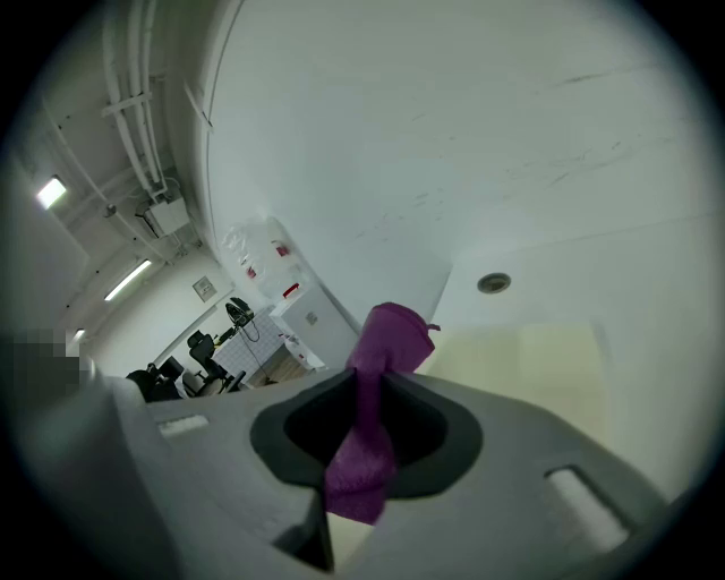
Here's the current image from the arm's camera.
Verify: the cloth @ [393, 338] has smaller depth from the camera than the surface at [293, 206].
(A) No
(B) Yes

B

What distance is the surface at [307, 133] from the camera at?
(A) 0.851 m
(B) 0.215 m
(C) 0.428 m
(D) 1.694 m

C

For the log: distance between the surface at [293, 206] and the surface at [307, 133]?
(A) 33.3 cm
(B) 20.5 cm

A

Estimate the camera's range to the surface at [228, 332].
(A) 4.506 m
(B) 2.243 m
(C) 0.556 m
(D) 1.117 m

B

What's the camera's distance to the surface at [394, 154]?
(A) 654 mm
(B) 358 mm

B

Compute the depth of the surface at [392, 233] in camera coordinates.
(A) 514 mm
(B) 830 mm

A

